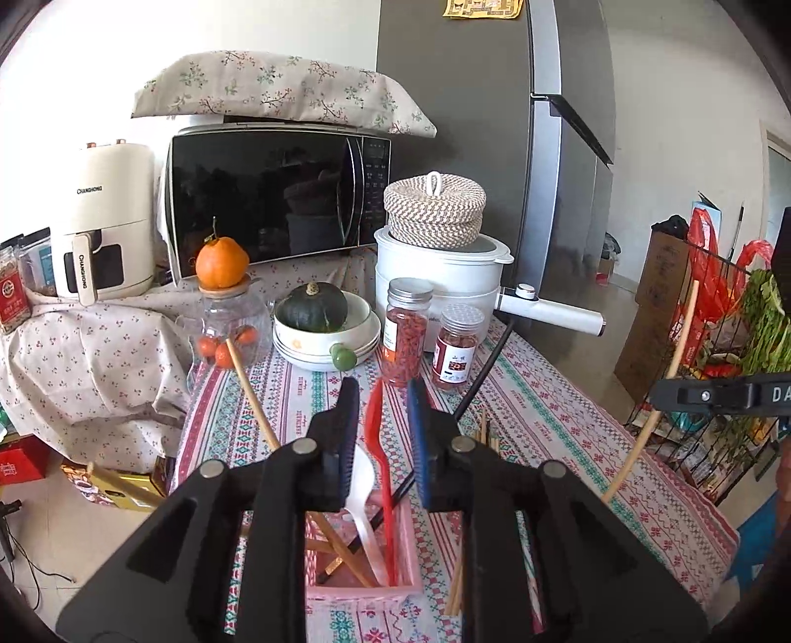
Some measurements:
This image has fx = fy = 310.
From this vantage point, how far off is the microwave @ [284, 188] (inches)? 19.5 in
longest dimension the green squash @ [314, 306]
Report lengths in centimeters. 10.6 cm
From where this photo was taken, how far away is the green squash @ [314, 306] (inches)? 16.8 in
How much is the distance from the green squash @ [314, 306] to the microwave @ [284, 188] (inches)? 9.4 in
